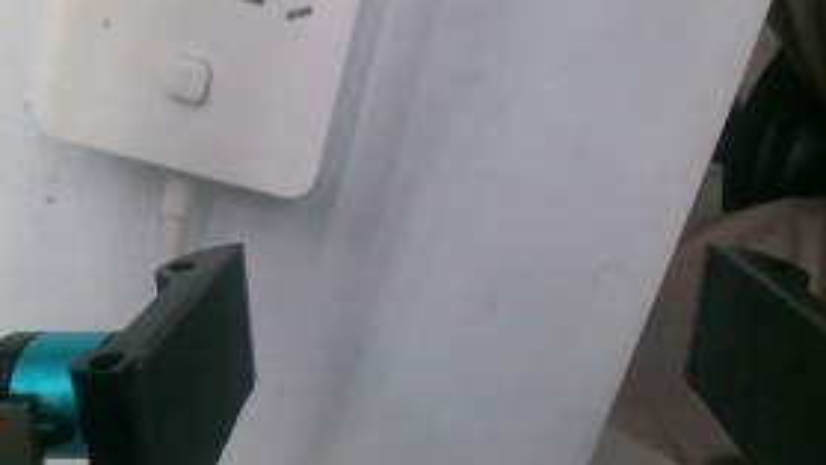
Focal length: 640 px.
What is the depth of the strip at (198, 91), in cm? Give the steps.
True span ≈ 8.7 cm
Edges: (34, 91), (336, 91)
Apparent span = 336 - 34 = 302 px
Distance from the camera = focal length · true span / apparent span = 640 · 8.7 / 302 = 18.4 cm
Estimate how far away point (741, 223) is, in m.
0.423
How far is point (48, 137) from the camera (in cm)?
21.5
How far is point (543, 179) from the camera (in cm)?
22.7
